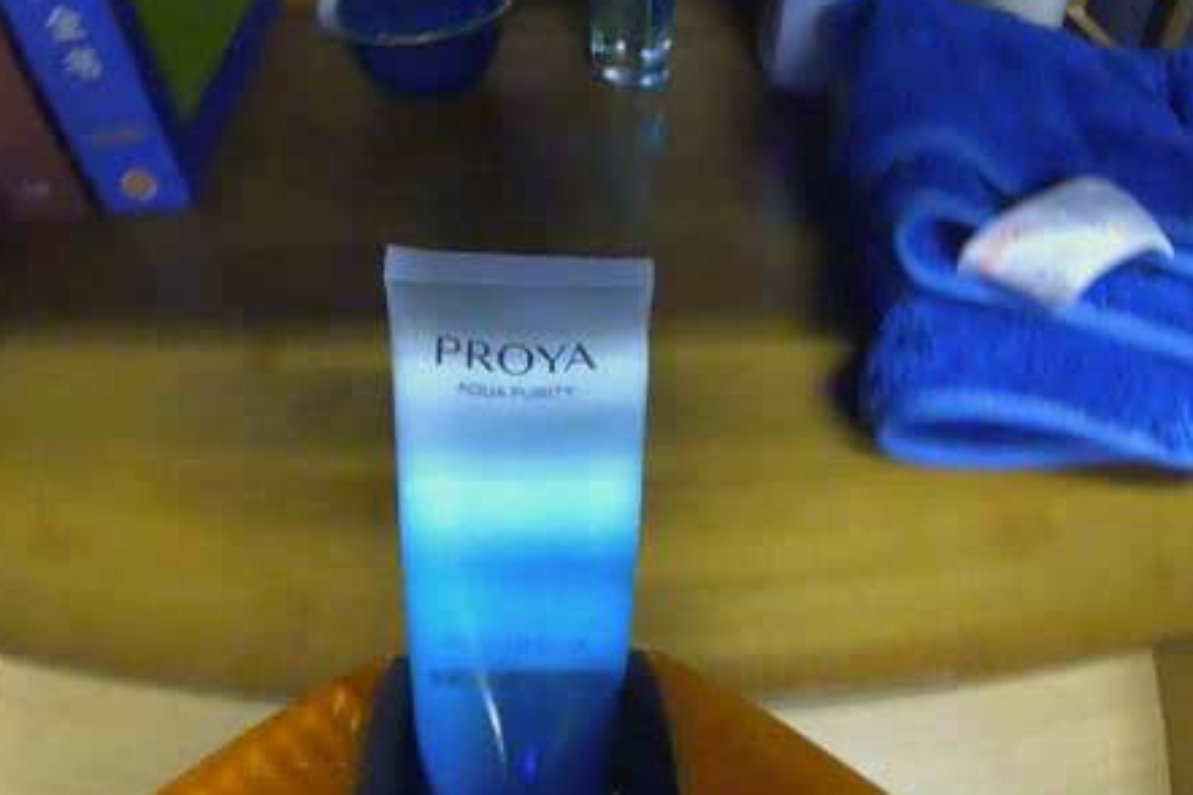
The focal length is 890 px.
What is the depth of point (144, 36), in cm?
28.1
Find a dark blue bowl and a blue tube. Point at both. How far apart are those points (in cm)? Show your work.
Dark blue bowl: at (412, 60), depth ≈ 32.3 cm
Blue tube: at (520, 331), depth ≈ 11.1 cm
Gap across the image ≈ 12.3 cm
Depth gap = 32.3 - 11.1 = 21.2 cm
Distance = √(gap across the image² + depth gap²) = √(12.3² + 21.2²) = 24.5 cm
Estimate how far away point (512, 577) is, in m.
0.114
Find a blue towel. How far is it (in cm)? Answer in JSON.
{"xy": [1183, 371], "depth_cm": 18.5}
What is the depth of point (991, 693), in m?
0.207
